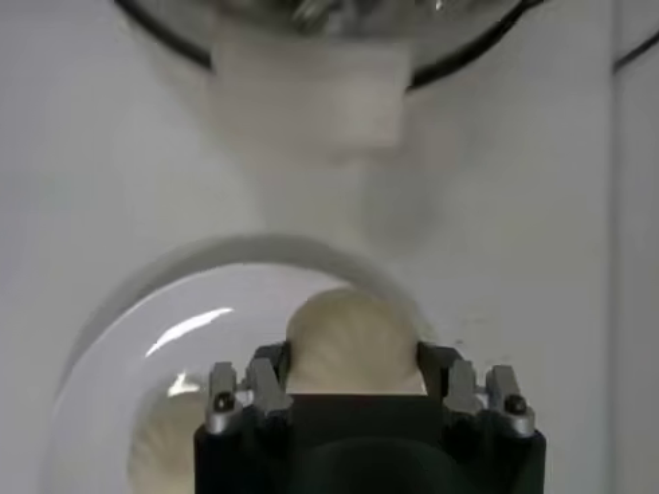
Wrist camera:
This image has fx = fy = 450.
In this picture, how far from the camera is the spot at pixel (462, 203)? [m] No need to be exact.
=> Around 0.40 m.
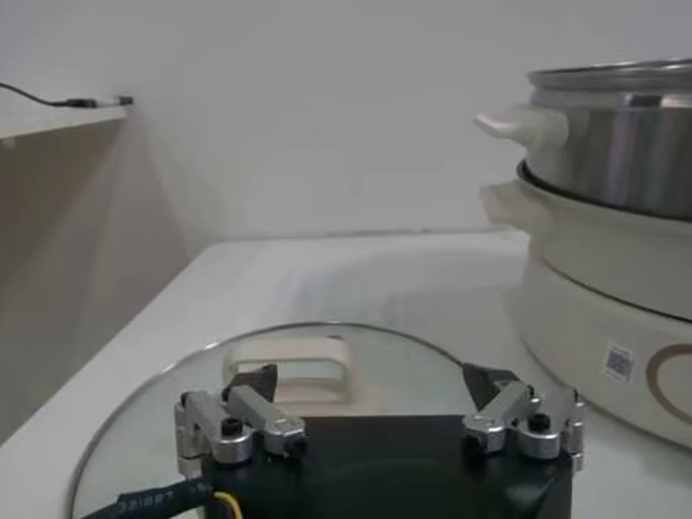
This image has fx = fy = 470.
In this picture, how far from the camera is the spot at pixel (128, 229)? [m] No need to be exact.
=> Around 0.74 m.
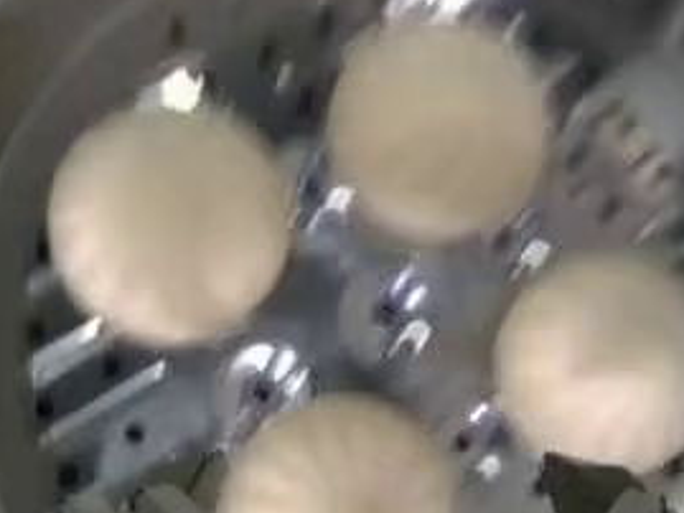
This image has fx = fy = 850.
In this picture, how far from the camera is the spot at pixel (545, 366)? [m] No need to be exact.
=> Around 0.27 m.
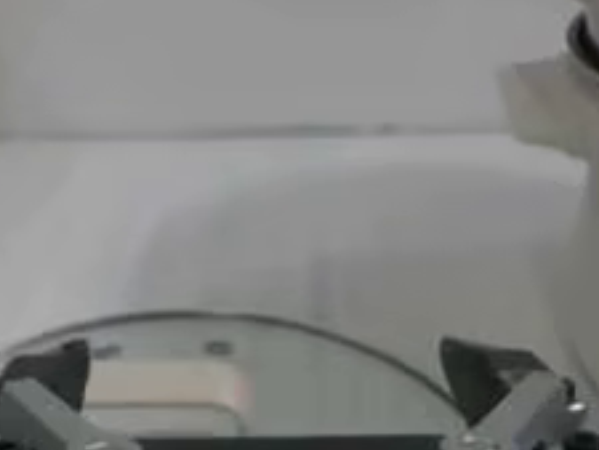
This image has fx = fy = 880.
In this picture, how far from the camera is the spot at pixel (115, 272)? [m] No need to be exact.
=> Around 0.51 m.
